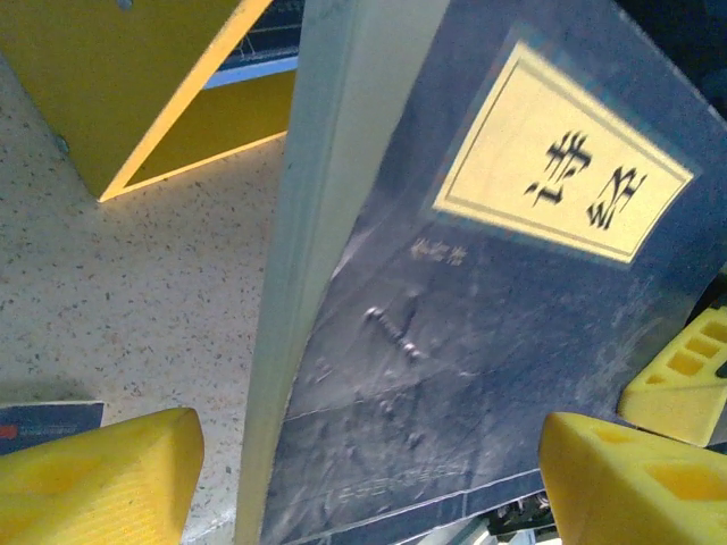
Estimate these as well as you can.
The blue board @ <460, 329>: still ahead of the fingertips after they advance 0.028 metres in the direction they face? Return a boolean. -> false
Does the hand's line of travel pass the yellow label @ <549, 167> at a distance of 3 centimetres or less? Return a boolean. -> false
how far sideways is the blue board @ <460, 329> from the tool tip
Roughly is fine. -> 2 centimetres right
